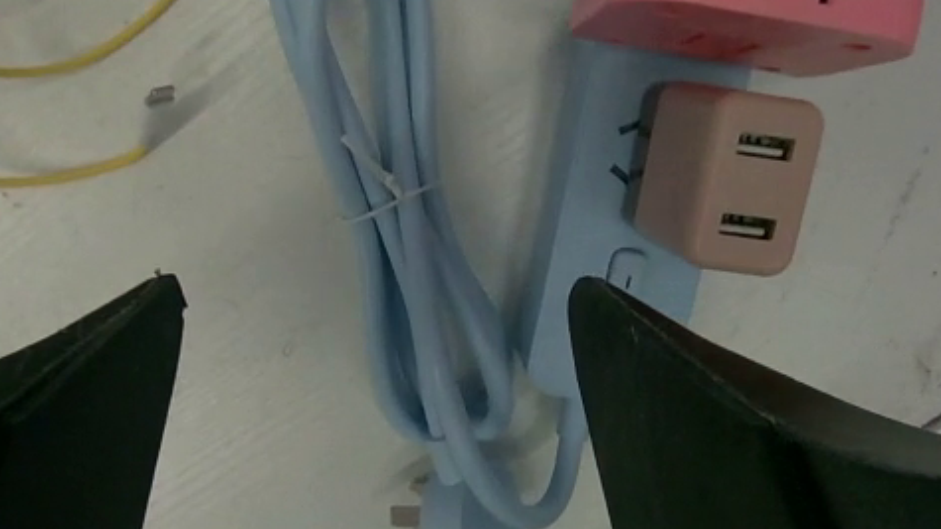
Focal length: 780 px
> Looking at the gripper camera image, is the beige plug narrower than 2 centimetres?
Nope.
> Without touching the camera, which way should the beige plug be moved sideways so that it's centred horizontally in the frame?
left
